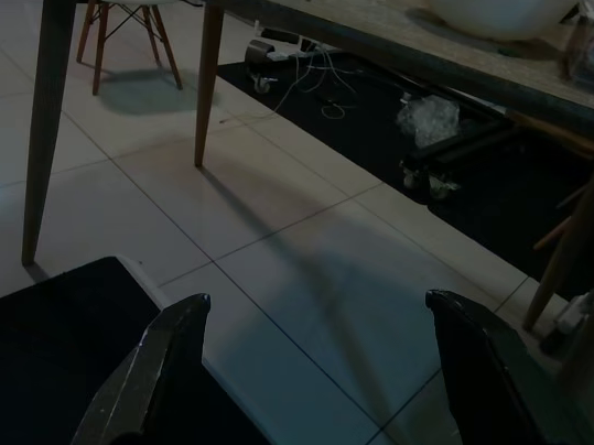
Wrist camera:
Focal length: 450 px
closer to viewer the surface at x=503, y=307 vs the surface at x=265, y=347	the surface at x=265, y=347
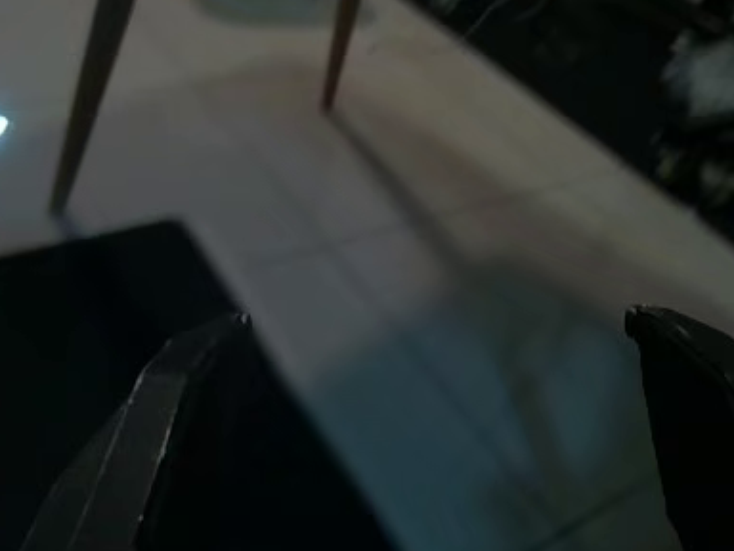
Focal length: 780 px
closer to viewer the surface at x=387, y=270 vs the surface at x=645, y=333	the surface at x=645, y=333
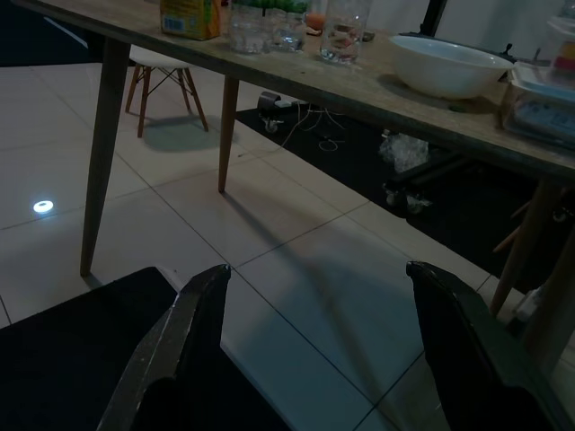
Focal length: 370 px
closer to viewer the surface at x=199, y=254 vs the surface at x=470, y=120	the surface at x=470, y=120
